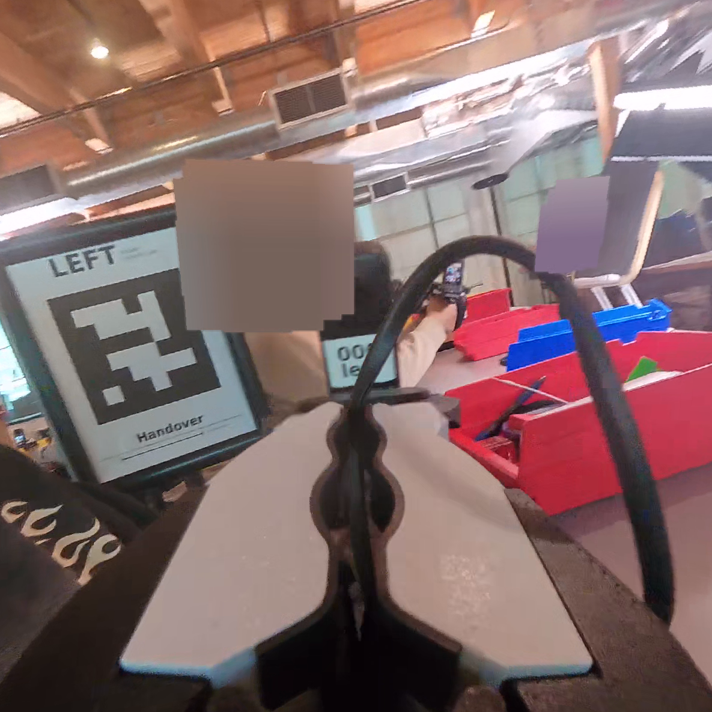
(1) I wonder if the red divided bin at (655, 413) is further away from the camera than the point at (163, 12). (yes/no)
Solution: No.
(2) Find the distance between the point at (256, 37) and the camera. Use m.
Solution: 4.739 m.
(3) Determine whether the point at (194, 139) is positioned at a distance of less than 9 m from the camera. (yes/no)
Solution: Yes.
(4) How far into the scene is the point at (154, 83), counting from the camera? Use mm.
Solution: 4198 mm.
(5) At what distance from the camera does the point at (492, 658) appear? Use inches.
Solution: 2.3 in.
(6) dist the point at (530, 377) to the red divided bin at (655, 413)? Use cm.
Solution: 20.7 cm.
